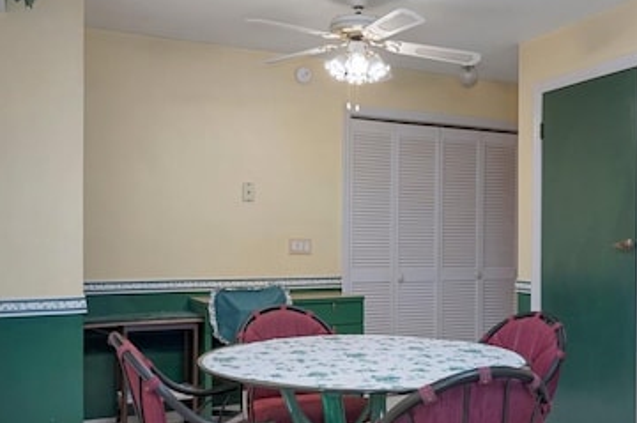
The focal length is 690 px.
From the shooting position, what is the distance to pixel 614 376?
3.70m

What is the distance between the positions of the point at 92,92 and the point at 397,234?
7.76 ft

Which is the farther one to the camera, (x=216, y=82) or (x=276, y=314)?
(x=216, y=82)

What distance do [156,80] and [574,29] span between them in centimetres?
266

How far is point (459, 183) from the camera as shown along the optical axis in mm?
5636

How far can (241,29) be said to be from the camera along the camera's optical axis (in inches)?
174

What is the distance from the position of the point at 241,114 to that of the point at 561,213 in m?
2.26

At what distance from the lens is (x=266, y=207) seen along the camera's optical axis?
4931mm

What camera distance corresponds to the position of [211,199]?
478 cm

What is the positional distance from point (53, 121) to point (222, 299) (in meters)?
1.47

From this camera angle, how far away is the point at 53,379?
333cm

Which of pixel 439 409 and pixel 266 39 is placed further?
pixel 266 39

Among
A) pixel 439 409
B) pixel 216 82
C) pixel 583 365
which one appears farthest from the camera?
pixel 216 82

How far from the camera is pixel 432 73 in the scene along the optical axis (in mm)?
5461

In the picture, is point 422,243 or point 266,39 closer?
point 266,39

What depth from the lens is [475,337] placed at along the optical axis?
557 centimetres

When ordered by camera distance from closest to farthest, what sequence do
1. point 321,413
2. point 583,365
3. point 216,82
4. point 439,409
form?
1. point 439,409
2. point 321,413
3. point 583,365
4. point 216,82

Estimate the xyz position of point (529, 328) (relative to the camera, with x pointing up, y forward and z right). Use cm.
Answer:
(-51, 290, 92)

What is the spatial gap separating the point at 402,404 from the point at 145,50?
366 centimetres

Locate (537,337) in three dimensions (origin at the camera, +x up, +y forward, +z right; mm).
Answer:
(-533, 2826, 928)

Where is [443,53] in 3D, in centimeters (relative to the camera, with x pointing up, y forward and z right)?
(79, 346, 63)

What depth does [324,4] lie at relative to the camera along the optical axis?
3.91 m

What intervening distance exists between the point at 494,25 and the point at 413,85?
1.26m
